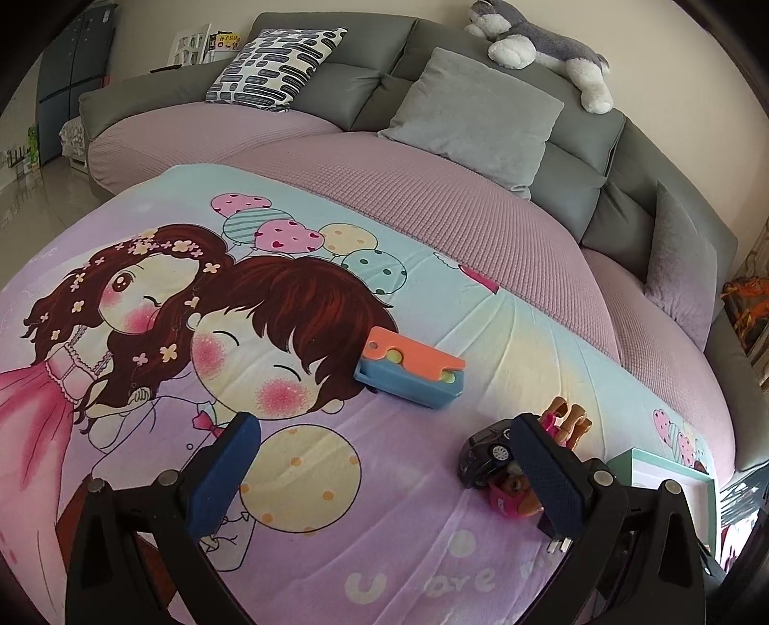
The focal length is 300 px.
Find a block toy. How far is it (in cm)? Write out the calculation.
Pixel: (409, 373)
Edge pixels: (362, 352), (462, 390)
Span in pixels = √((462 − 362)² + (390 − 352)²) = 107 px
Actual span ≈ 6.8 cm
Depth = focal length × actual span / span in pixels = 300 × 6.8 / 107 = 19.1 cm
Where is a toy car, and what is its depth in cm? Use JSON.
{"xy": [488, 452], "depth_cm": 14.5}
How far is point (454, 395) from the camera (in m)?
0.179
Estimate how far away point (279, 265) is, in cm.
22.1
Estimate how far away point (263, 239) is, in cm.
23.6
